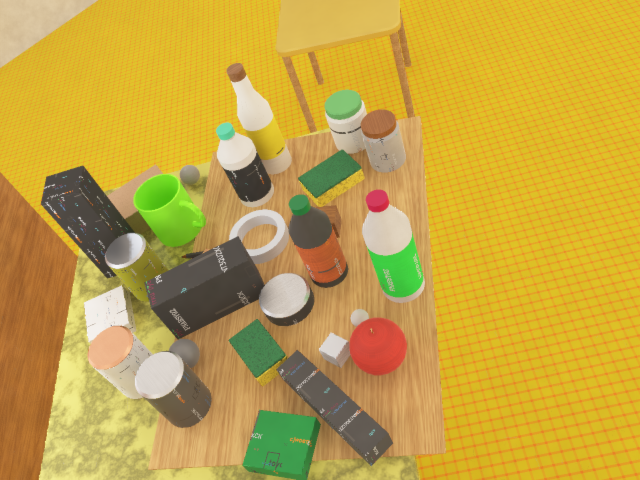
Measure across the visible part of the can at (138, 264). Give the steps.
Real span ≈ 7.1 cm
Edge pixels: (121, 279), (154, 251)
Span in the image = sqrt((154 - 121)^2 + (279 - 251)^2) = 43 px
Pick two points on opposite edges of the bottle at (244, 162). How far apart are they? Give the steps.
Real span ≈ 6.5 cm
Edge pixels: (225, 172), (258, 156)
Span in the image = sqrt((258 - 225)^2 + (172 - 156)^2) = 37 px
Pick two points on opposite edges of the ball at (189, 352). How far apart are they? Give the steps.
Real span ≈ 4.5 cm
Edge pixels: (175, 341), (198, 359)
Span in the image = sqrt((198 - 175)^2 + (359 - 341)^2) = 29 px
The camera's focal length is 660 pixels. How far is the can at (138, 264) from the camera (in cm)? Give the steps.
Distance = focal length * real span / span in the image = 660 * 7.1 / 43 = 109.0 cm
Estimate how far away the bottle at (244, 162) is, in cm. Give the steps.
Distance = focal length * real span / span in the image = 660 * 6.5 / 37 = 115.9 cm
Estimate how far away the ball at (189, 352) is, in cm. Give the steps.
Distance = focal length * real span / span in the image = 660 * 4.5 / 29 = 102.4 cm
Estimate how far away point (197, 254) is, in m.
1.195
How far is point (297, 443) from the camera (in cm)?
90.1
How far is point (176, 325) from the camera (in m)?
1.073
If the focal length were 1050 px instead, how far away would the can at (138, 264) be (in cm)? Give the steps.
Distance = focal length * real span / span in the image = 1050 * 7.1 / 43 = 173.4 cm
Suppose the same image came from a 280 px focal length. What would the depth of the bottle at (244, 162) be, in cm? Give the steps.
Distance = focal length * real span / span in the image = 280 * 6.5 / 37 = 49.2 cm
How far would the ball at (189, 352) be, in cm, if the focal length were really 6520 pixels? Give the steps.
Distance = focal length * real span / span in the image = 6520 * 4.5 / 29 = 1011.7 cm
